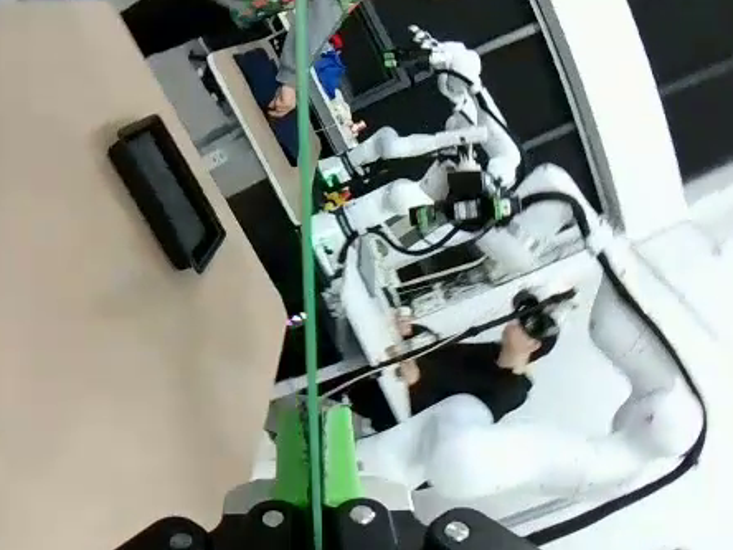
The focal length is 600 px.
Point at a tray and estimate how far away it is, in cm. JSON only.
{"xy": [165, 195], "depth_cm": 70.9}
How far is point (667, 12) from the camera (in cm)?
393.6
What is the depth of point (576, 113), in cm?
439.9
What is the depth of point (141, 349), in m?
0.55
